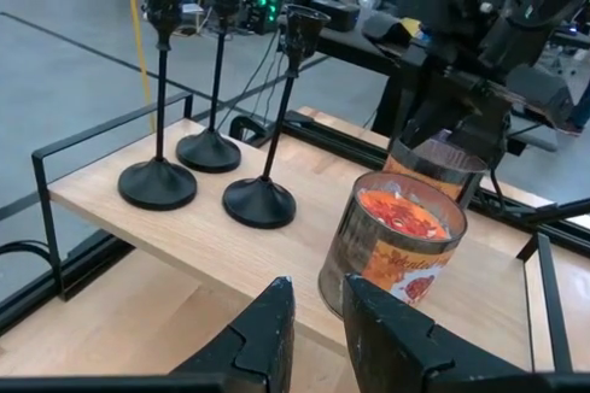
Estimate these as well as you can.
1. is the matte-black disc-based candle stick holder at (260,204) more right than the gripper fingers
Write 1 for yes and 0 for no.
0
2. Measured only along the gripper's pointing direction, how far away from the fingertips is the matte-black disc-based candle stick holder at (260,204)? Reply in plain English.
Only counting the approach direction, the matte-black disc-based candle stick holder at (260,204) is forward of the fingertip plane by 9.1 inches.
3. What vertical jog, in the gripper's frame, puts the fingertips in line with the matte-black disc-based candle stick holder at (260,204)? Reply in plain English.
The gripper's vertical error to the matte-black disc-based candle stick holder at (260,204), expressed in its own frame, is 1.9 inches down.
